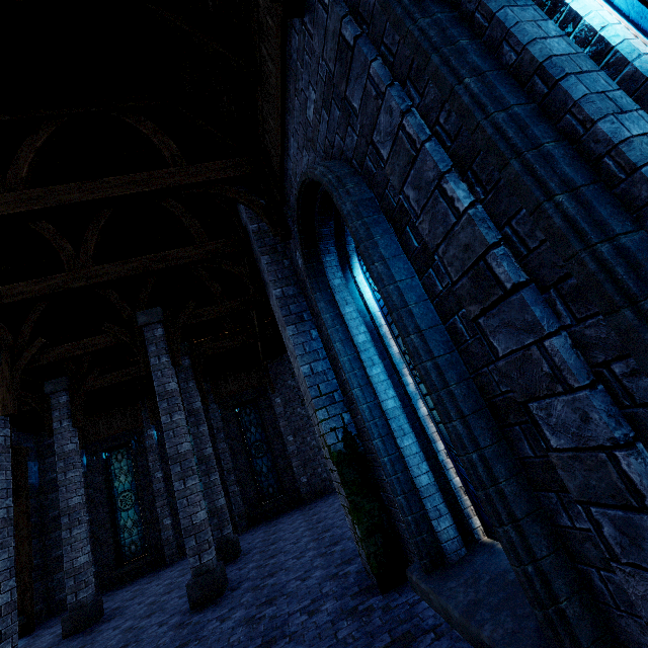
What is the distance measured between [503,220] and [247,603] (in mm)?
7583

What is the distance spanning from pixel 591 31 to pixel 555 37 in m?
0.23

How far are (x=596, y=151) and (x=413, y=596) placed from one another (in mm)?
5045

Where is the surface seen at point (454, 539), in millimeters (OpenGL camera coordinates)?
(1280, -2117, -3188)

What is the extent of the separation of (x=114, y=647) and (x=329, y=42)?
10.4 metres

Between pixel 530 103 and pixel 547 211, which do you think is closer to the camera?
pixel 547 211

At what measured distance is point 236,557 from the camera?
32.0 feet

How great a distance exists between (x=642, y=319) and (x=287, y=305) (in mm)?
5289

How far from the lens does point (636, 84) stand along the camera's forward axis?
119cm

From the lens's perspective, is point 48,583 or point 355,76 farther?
point 48,583

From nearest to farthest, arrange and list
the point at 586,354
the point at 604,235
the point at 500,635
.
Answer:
1. the point at 604,235
2. the point at 586,354
3. the point at 500,635

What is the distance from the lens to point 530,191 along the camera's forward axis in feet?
3.58

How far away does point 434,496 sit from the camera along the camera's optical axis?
3316mm

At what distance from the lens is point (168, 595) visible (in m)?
8.72

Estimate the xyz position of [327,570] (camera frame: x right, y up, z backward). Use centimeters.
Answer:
(7, -461, -606)

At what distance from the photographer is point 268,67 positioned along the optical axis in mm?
4047

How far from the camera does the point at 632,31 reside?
4.05ft

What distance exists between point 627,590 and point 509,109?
6.75 ft

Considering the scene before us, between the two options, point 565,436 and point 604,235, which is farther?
point 565,436

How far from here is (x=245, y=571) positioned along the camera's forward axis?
319 inches

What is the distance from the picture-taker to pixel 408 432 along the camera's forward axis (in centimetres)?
354

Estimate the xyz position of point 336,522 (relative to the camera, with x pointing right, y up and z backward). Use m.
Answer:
(0.36, -5.68, -9.25)

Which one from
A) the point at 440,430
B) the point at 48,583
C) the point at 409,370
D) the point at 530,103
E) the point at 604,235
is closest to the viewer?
the point at 604,235
